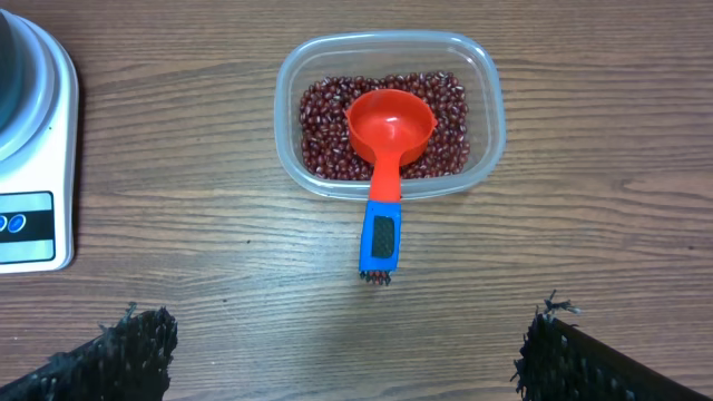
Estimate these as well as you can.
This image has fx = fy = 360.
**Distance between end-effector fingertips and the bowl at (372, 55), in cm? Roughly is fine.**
23cm

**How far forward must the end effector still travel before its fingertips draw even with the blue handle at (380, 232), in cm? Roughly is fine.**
12cm

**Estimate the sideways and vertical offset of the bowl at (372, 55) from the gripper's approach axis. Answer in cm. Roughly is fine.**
right: 1cm and up: 6cm

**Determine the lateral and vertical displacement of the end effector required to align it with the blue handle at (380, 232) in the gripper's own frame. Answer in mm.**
right: 15mm and down: 38mm

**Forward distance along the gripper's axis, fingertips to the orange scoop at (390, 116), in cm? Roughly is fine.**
22cm

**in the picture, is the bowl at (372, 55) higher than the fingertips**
yes

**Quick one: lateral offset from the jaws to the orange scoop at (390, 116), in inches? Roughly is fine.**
right: 1in

